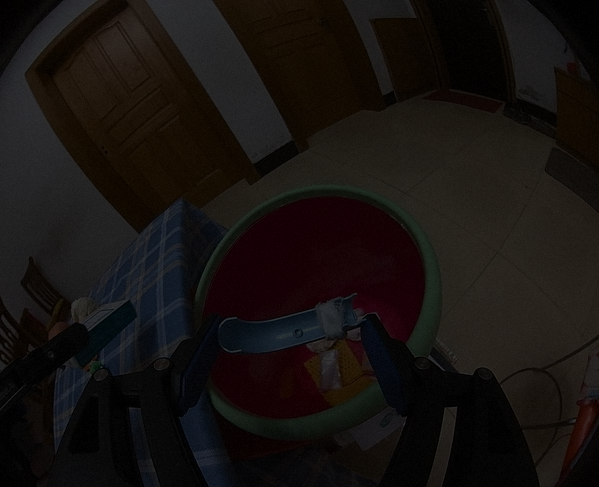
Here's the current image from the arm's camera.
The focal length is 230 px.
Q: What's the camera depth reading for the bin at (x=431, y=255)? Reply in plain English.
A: The z-distance from the camera to the bin at (x=431, y=255) is 14.3 cm.
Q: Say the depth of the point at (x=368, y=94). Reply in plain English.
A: From where the picture was taken, the point at (x=368, y=94) is about 163.5 cm away.
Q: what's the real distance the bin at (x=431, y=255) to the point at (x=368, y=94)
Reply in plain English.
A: The direct distance between the bin at (x=431, y=255) and the point at (x=368, y=94) works out to 215.7 cm.
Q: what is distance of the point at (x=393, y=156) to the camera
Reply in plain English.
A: Along the camera's viewing axis, the point at (x=393, y=156) is 116.5 cm out.
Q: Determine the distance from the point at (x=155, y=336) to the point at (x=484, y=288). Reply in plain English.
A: Straight-line distance, the point at (x=155, y=336) to the point at (x=484, y=288): 81.8 cm.
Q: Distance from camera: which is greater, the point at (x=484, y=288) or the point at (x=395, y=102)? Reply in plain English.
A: Of the point at (x=484, y=288) and the point at (x=395, y=102), the one sitting further away is the point at (x=395, y=102).
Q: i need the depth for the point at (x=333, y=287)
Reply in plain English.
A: From the lens, the point at (x=333, y=287) is about 36.9 cm away.
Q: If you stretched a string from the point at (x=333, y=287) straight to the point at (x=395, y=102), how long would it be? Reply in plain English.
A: Taking depth into account, the point at (x=333, y=287) and the point at (x=395, y=102) are 219.1 cm apart.
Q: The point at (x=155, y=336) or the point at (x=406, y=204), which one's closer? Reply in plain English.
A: Between the point at (x=406, y=204) and the point at (x=155, y=336), the lens is nearest to the point at (x=155, y=336).
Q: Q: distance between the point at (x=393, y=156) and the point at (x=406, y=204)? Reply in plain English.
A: The direct distance between the point at (x=393, y=156) and the point at (x=406, y=204) works out to 44.9 cm.
